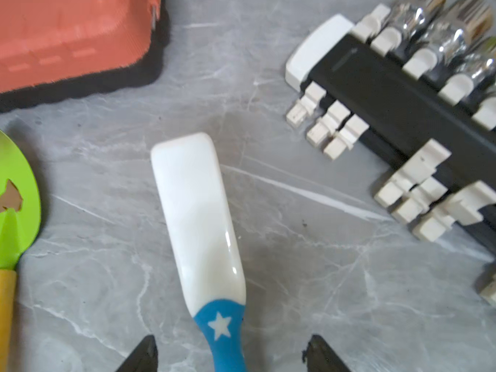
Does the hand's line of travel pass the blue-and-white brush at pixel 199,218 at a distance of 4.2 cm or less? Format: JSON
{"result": true}
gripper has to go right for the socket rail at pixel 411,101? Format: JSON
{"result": true}
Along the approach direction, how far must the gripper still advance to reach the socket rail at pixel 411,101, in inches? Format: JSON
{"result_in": 3.7}
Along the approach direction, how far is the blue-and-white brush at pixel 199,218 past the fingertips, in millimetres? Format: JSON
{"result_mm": 49}
